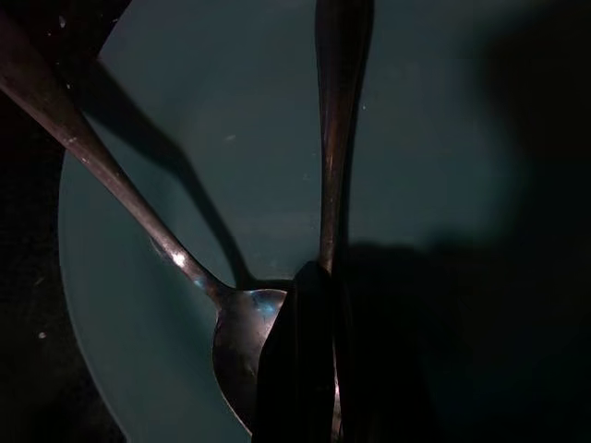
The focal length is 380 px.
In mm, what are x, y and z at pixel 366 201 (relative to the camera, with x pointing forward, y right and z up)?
(101, 19, 4)

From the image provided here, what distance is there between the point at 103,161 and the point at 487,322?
0.107 meters

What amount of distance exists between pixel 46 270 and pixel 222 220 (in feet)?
0.289

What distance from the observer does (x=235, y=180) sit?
0.119 metres

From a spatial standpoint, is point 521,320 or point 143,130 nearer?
point 521,320

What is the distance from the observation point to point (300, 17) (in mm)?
104

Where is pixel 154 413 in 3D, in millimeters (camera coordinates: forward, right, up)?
(111, -42, -60)

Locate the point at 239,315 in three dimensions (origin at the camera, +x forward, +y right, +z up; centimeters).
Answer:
(11.1, -1.6, -3.0)

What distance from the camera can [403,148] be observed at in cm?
9.9

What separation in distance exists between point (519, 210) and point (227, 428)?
100 mm

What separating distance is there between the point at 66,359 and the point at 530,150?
0.179 m

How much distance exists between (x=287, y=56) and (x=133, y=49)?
0.044 metres

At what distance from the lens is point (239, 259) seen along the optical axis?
11.0 centimetres

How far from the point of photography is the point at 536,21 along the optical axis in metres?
0.088

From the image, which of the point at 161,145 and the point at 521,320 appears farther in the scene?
the point at 161,145

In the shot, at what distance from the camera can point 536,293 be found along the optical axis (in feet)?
0.296

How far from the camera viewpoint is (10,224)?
0.150 meters

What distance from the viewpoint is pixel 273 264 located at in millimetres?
107

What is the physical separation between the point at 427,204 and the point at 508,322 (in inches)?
1.40

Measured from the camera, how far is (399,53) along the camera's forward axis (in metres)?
0.096
